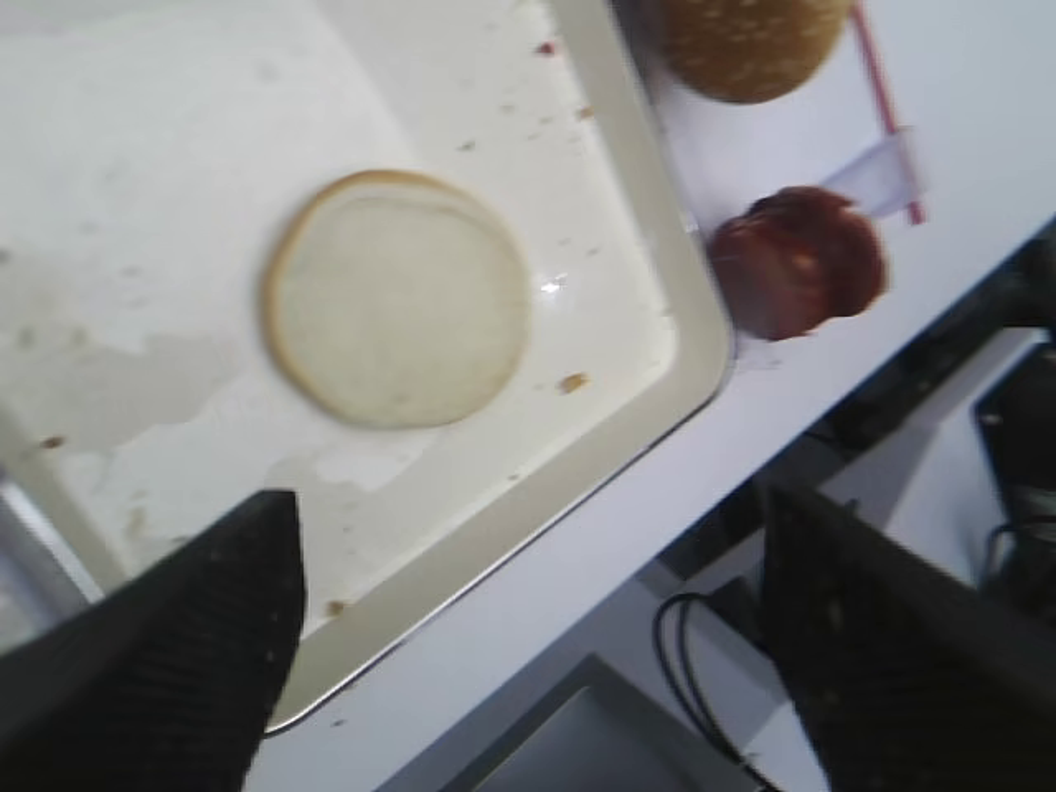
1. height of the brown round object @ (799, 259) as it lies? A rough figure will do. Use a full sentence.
In this pose, the height of the brown round object @ (799, 259) is 64 mm.
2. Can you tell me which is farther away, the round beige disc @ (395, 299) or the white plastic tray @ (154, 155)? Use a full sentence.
Of the round beige disc @ (395, 299) and the white plastic tray @ (154, 155), the one with the larger depth is the round beige disc.
